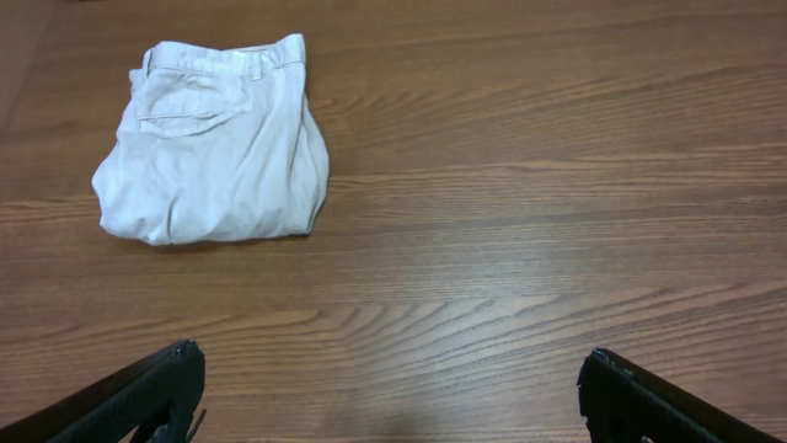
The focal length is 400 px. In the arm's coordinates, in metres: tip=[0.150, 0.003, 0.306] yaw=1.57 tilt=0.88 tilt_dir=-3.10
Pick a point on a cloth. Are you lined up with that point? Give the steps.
Cloth: at (212, 174)
Going straight down, the gripper lands at: (408, 392)
Error right in the image ≈ -0.207 m
Error up in the image ≈ 0.212 m
Image right, in the arm's axes = (cos(yaw), sin(yaw)) = (cos(1.57), sin(1.57)) = (0.001, 1.000)
Image up, in the arm's axes = (-sin(yaw), cos(yaw)) = (-1.000, 0.001)
Move = error right × image right + error up × image up = -0.207 × (0.001, 1.000) + 0.212 × (-1.000, 0.001) = (-0.212, -0.207) m
New position = tip + move = (0.150, 0.003) + (-0.212, -0.207) = (-0.062, -0.204) m
Distance to move = √((-0.212)² + (-0.207)²) = 0.296 m
Lined up (within 0.02 m)? 0.296 ≥ 0.02, so no
